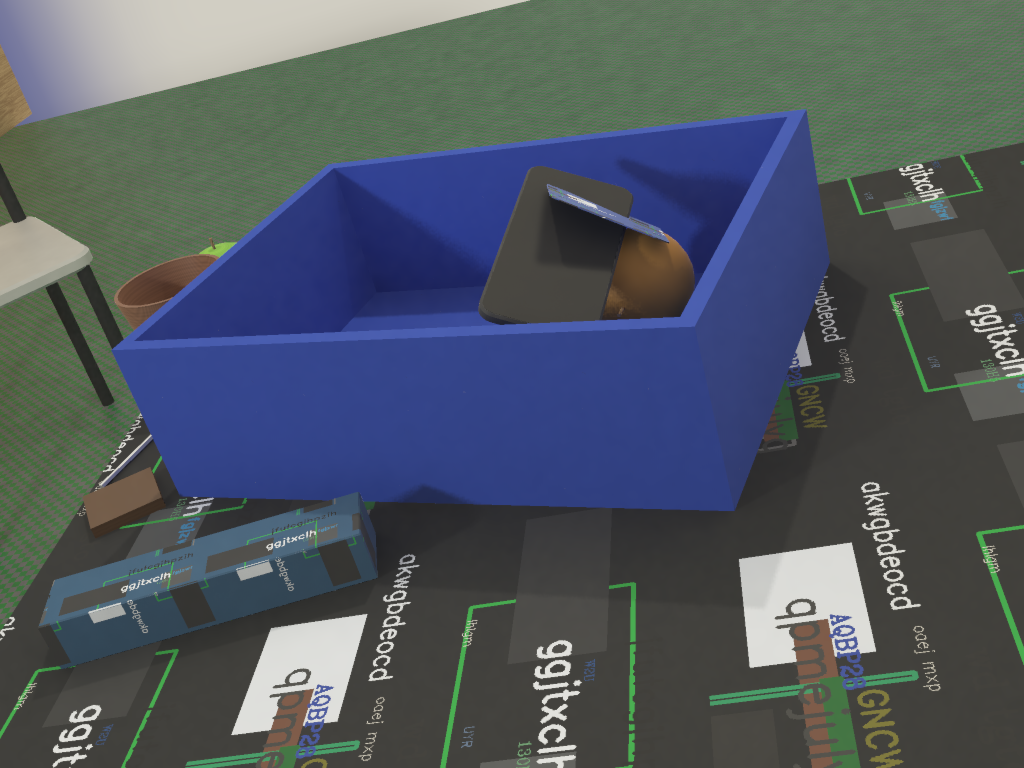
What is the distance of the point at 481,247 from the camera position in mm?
1041

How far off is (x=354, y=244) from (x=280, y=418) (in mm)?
300

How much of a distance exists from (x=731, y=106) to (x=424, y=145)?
969 millimetres

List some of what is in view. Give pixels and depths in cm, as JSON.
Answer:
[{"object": "tile", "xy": [123, 502], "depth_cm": 89.2}, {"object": "box", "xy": [210, 580], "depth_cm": 73.6}]

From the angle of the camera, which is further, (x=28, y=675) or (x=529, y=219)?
(x=529, y=219)

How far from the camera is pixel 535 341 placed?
704 millimetres

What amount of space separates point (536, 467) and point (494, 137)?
10.398ft

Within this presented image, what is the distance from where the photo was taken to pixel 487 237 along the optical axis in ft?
3.39

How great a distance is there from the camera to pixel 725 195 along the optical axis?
0.93 meters

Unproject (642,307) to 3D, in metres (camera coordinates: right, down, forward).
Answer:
(0.089, -0.052, 0.869)

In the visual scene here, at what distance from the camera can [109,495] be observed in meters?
0.91

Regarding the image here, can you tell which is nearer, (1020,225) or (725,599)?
(725,599)

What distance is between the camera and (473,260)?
105.1cm

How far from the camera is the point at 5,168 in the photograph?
509.9 centimetres

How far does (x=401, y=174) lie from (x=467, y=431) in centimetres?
34.1

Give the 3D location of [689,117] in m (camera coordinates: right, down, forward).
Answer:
(0.491, -0.737, 3.530)

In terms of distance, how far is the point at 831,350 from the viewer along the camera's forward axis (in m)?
0.84

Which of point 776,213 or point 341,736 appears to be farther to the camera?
point 776,213
